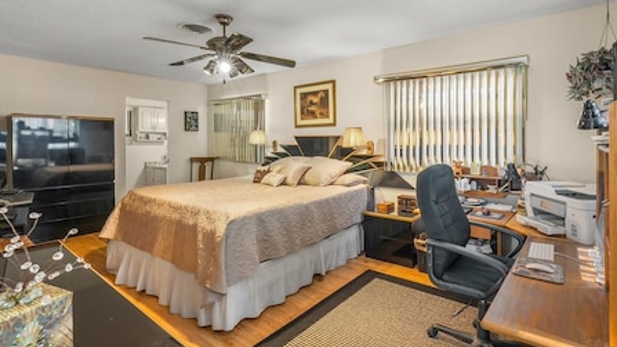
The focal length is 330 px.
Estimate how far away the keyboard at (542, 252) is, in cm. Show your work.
Endpoints: (528, 250), (555, 253)
Actual size ≈ 14.6 cm
Apparent size = √((555 - 528)² + (253 - 250)²) = 27 px
Depth = focal length · actual size / apparent size = 330 · 14.6 / 27 = 178.4 cm
